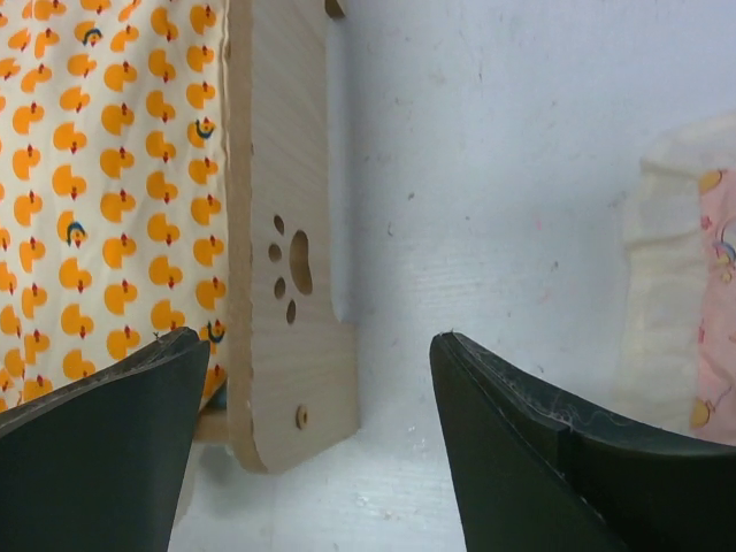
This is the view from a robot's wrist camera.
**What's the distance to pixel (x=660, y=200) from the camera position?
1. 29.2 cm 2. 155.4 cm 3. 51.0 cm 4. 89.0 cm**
1

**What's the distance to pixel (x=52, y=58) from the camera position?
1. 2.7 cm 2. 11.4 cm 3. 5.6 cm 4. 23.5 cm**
4

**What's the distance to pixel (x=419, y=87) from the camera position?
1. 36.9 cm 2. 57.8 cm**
1

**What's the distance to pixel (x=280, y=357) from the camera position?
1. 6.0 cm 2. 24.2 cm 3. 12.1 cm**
2

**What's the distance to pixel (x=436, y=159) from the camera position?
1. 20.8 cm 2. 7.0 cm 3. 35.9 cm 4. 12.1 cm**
3

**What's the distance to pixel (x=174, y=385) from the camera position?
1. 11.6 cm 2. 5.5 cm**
1

